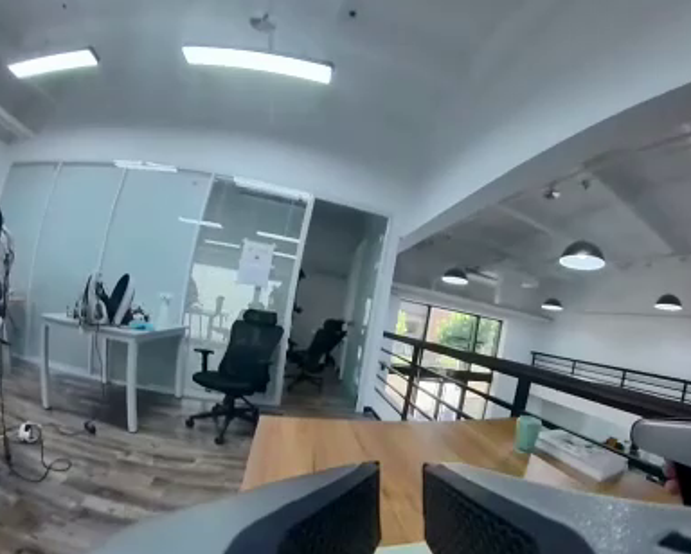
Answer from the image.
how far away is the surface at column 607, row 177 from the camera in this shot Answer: 2.55 m
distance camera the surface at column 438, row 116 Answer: 2.91 m
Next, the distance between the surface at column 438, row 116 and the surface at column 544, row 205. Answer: 2.35 m
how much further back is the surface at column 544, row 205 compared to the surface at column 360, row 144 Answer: 0.49 m
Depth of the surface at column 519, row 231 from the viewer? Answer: 4.75 m
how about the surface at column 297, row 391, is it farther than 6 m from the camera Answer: no
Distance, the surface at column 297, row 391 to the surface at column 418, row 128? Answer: 3.69 m
